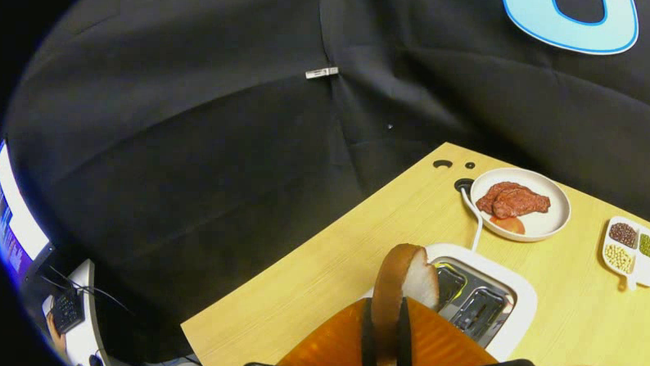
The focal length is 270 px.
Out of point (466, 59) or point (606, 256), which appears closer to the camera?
point (606, 256)

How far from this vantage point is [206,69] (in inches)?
22.02

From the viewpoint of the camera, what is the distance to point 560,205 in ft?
1.23

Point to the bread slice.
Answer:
(405, 283)

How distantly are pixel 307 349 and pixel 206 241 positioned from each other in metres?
0.71

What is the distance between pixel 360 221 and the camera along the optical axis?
49.4 centimetres

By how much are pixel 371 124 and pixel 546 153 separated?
544 mm

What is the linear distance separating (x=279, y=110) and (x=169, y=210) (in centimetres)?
42.9

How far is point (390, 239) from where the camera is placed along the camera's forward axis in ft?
1.44

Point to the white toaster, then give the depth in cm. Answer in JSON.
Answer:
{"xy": [513, 300], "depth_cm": 14.9}

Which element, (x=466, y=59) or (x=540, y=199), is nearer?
(x=540, y=199)

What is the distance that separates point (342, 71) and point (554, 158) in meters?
0.66

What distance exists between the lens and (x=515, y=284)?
0.517 ft

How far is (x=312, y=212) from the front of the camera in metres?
0.91

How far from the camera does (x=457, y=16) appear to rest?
0.46 m

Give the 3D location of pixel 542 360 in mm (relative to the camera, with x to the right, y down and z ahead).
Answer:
(256, 266, 179)

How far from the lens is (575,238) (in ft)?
1.03

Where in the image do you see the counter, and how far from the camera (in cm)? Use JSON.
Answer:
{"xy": [317, 275], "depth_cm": 39.8}

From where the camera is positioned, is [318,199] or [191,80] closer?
[191,80]

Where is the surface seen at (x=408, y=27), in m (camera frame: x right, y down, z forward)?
(0.190, -0.488, 0.587)
